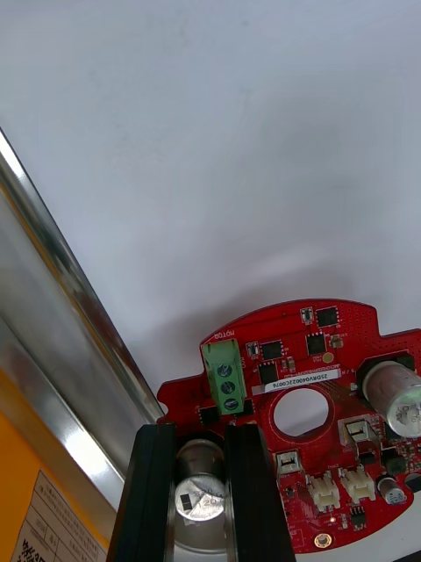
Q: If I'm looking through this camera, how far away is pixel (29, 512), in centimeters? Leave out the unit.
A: 13.6
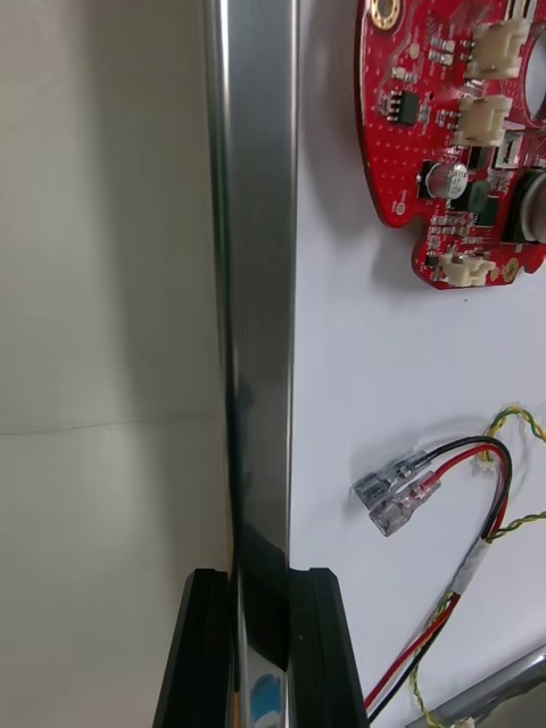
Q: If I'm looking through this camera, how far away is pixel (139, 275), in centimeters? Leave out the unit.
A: 10.4
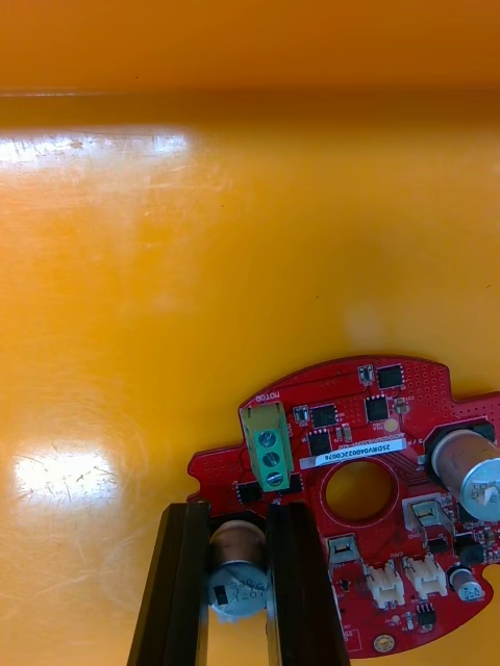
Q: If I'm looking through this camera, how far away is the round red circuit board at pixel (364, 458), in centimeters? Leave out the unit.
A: 11.1
